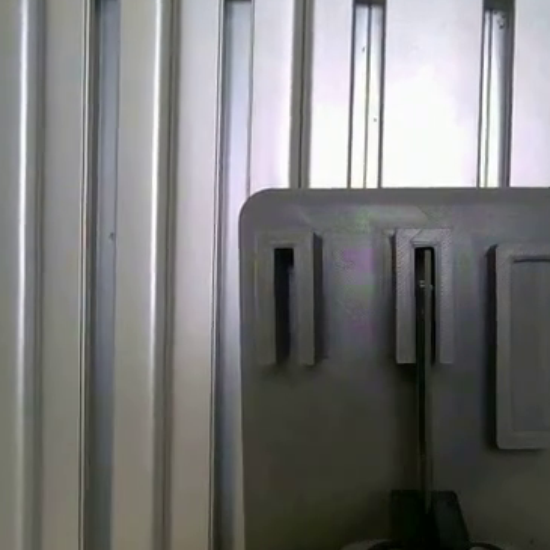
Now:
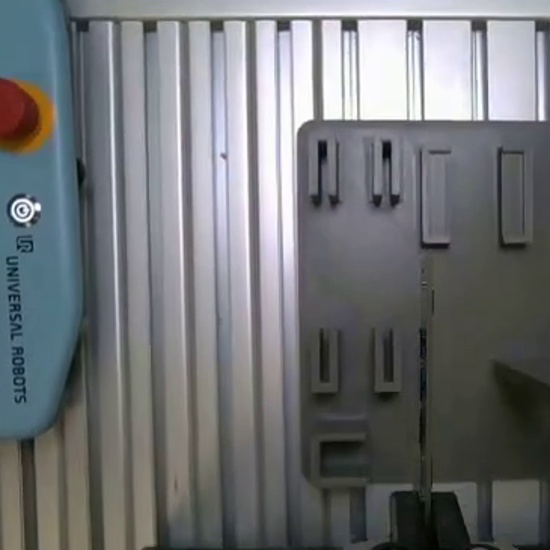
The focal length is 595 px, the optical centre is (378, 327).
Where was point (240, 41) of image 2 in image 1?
[151, 14]
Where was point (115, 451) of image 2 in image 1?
out of view
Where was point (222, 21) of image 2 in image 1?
out of view
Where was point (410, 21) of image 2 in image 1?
out of view
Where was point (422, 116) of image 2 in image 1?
[503, 179]
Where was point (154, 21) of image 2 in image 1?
out of view
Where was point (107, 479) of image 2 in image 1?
out of view
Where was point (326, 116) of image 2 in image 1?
[314, 171]
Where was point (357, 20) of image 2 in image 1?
out of view
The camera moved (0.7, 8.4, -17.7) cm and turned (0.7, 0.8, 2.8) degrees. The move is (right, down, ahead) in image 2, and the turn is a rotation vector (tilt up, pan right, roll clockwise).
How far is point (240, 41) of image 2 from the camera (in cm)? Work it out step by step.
Match in image 1: (151, 14)
Lens distortion: small
Without the rotation = (151, 14) rotated by (-0.7, -0.8, -2.8) degrees = (128, 33)
Parallax in x = 128 - 240 = -112 px
Pixels from centre = 128 - 378 = -250 px
Depth = (focal length * move right - pixels from centre * move ahead) / parallax = (595 * 0.7 - (-250) * (-17.7)) / (-112) = (416.5 - 4425) / (-112) = -4008.5 / (-112) = 35.8 cm
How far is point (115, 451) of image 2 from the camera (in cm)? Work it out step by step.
Match in image 1: out of view, so can't triangulate
Estimated depth ~ 35.7 cm
